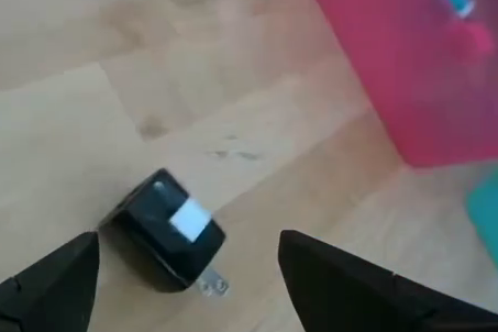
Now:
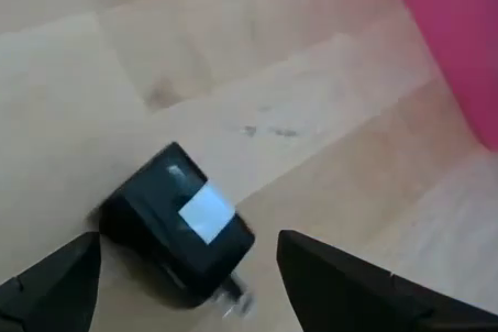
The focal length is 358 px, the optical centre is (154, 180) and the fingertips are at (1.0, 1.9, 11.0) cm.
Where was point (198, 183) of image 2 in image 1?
[182, 198]
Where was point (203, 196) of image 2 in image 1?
[187, 208]
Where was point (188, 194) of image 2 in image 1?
[175, 207]
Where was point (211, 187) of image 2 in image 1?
[192, 201]
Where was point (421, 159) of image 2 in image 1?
[357, 176]
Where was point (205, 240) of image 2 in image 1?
[189, 240]
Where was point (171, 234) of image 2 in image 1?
[163, 237]
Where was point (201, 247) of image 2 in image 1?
[186, 246]
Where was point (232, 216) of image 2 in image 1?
[208, 222]
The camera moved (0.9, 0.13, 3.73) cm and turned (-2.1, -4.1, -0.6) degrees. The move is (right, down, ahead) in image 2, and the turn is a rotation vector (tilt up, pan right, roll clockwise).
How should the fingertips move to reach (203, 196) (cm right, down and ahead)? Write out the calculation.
Match in image 1: (187, 208)
Lens distortion: small
Without the rotation = (187, 208) rotated by (2.1, 4.1, 0.6) degrees = (213, 196)
Disparity in x = 213 - 203 = 10 px
Pixels from centre = 213 - 154 = 59 px
Depth = (focal length * move right - pixels from centre * move ahead) / disparity = (358 * 0.9 - 59 * 3.73) / 10 = (322.2 - 220.07) / 10 = 102.13 / 10 = 10.2 cm
Right of the camera = (x - centre x) * depth / focal length = (203 - 154) * 10.2 / 358 = 1.4 cm
Down from the camera = (y - centre y) * depth / focal length = (196 - 180) * 10.2 / 358 = 0.5 cm
Offset = (right, down, depth) - fingertips = (1.4, 0.5, 10.2) - (1.0, 1.9, 11.0) = (0.4, -1.4, -0.8) cm
Between the fingers? maybe
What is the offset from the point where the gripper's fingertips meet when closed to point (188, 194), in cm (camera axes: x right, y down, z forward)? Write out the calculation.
Match in image 1: (175, 207)
Lens distortion: small
Without the rotation = (175, 207) rotated by (2.1, 4.1, 0.6) degrees = (201, 194)
Disparity in x = 201 - 188 = 13 px
Pixels from centre = 201 - 154 = 47 px
Depth = (focal length * move right - pixels from centre * move ahead) / disparity = (358 * 0.9 - 47 * 3.73) / 13 = (322.2 - 175.31) / 13 = 146.89 / 13 = 11.3 cm
Right of the camera = (x - centre x) * depth / focal length = (188 - 154) * 11.3 / 358 = 1.1 cm
Down from the camera = (y - centre y) * depth / focal length = (194 - 180) * 11.3 / 358 = 0.4 cm
Offset = (right, down, depth) - fingertips = (1.1, 0.4, 11.3) - (1.0, 1.9, 11.0) = (0.1, -1.5, 0.3) cm
Between the fingers? maybe
